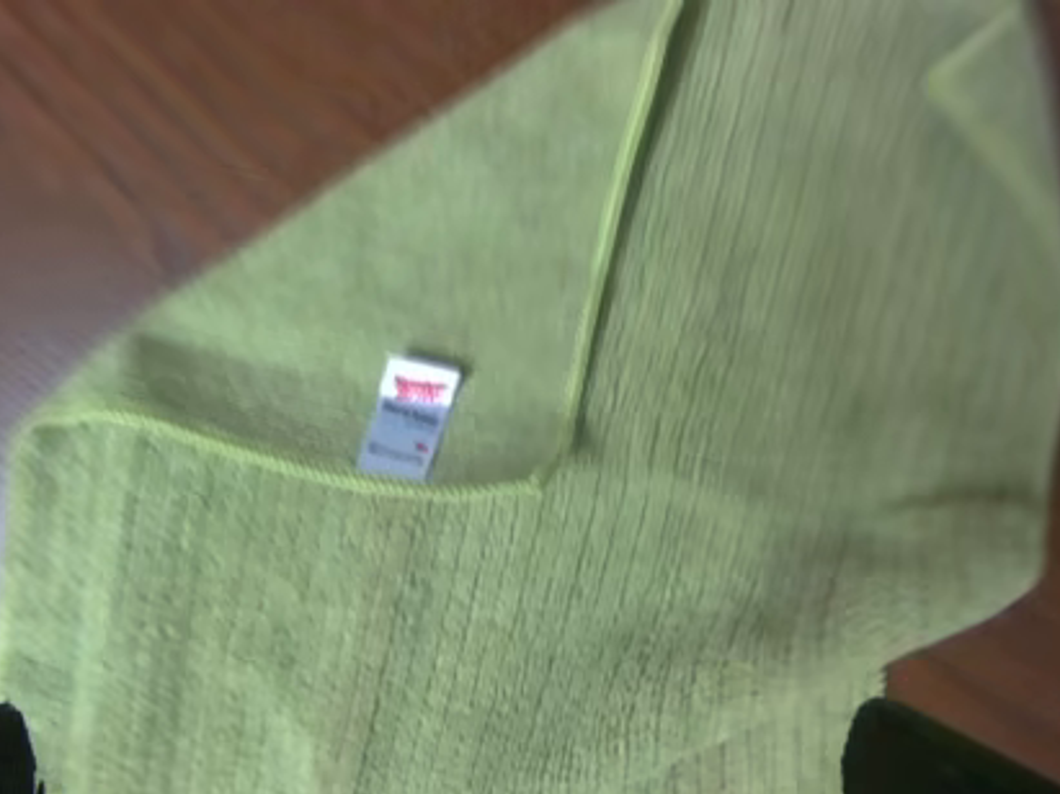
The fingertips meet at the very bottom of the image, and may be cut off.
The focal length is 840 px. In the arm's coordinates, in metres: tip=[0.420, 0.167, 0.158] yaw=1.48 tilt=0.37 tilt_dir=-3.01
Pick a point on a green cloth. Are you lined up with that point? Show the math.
Green cloth: pixel (504, 671)
Where the gripper would land: (473, 537)
Gap right in the image: about 0.010 m
Gap up in the image: about -0.043 m
Image right, in the arm's axes = (cos(yaw), sin(yaw)) = (cos(1.48), sin(1.48)) = (0.091, 0.996)
Image up, in the arm's axes = (-sin(yaw), cos(yaw)) = (-0.996, 0.091)
Move = gap right * image right + gap up * image up = 0.010 * (0.091, 0.996) + (-0.043) * (-0.996, 0.091) = (0.044, 0.006) m
Target = tip + move = (0.420, 0.167) + (0.044, 0.006) = (0.464, 0.173) m
Distance to move = sqrt(0.044^2 + 0.006^2) = 0.044 m
Lined up (within 0.02 m)? 0.044 >= 0.02, so no
